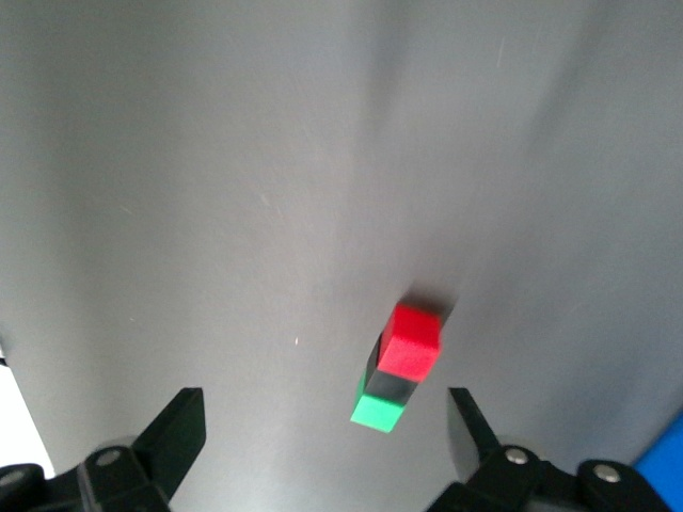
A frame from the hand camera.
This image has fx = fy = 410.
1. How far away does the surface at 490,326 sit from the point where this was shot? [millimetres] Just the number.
313
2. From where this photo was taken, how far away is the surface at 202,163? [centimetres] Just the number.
27.3
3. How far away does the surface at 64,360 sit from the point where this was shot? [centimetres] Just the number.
40.9
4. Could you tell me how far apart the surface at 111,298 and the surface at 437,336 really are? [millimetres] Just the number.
274
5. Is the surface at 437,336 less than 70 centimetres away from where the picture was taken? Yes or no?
yes
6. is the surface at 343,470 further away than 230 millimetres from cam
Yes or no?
yes
